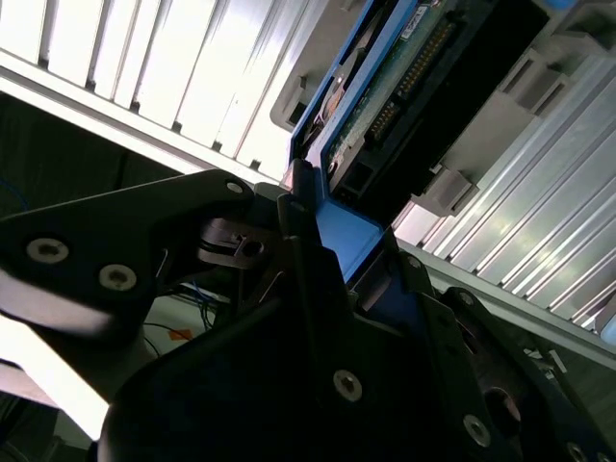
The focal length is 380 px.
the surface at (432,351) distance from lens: 8.3 centimeters
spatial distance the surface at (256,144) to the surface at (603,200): 35.8 centimeters
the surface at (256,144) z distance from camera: 36.1 centimeters
